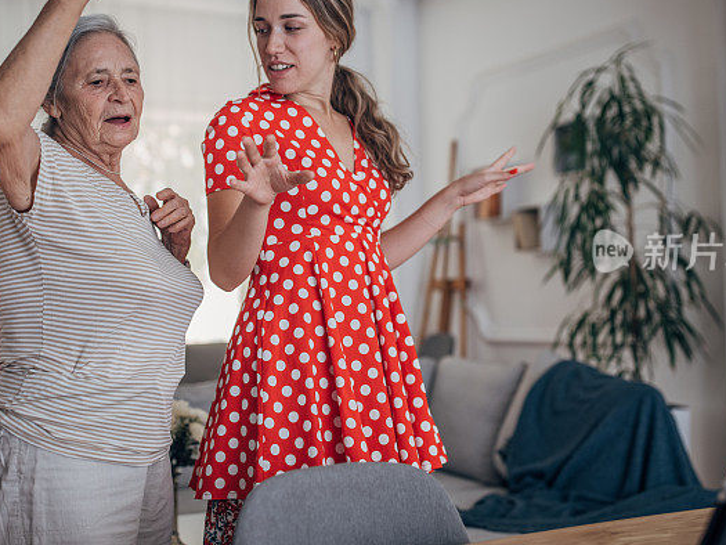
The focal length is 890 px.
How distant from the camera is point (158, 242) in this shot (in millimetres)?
1261

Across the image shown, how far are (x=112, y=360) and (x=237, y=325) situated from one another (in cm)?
29

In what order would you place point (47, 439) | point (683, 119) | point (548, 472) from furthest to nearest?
point (683, 119), point (548, 472), point (47, 439)

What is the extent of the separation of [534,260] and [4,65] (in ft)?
13.0

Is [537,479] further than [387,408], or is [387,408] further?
[537,479]

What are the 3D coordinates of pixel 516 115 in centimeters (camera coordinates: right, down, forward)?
(84, -86, 486)

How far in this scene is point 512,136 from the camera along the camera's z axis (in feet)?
16.1

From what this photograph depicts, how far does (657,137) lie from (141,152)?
9.78ft

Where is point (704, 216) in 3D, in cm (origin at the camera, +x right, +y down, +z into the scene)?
(145, -24, 379)

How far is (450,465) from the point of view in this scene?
3.79 meters

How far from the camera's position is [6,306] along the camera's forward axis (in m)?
1.15

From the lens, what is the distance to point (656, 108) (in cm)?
359

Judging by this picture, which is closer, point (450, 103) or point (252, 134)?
point (252, 134)

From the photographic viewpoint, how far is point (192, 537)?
274 centimetres

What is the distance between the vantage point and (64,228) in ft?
3.65

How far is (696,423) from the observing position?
3.87 meters

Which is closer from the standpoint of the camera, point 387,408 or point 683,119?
point 387,408

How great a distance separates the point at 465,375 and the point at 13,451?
291 centimetres

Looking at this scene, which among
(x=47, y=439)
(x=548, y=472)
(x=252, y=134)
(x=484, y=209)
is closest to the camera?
(x=47, y=439)

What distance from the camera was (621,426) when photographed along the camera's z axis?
3.08 metres

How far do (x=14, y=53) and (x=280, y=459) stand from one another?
68 centimetres

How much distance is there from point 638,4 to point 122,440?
3673 millimetres

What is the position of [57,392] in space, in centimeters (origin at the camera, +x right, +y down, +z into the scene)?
(-38, 15, 111)
